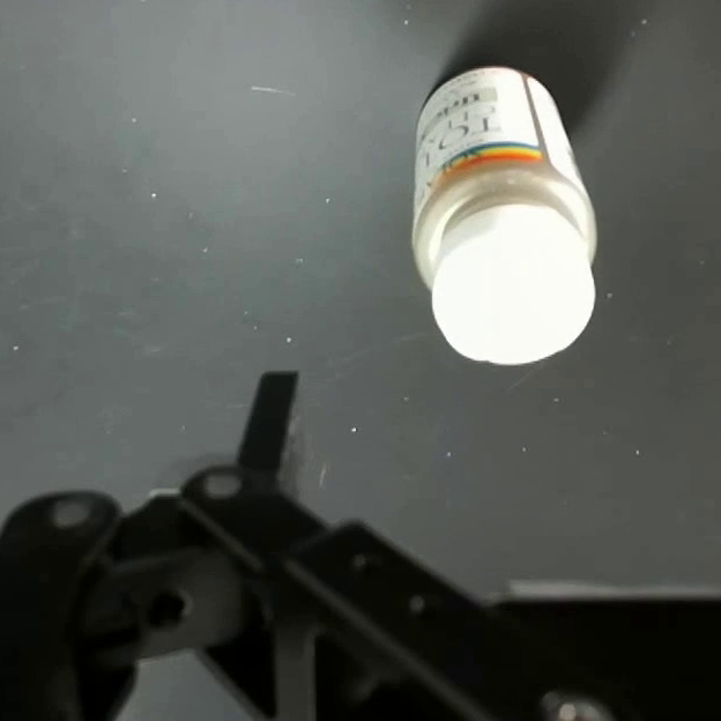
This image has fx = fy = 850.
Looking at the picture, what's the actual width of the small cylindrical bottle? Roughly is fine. 0.05 m.
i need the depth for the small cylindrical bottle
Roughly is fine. 0.21 m.
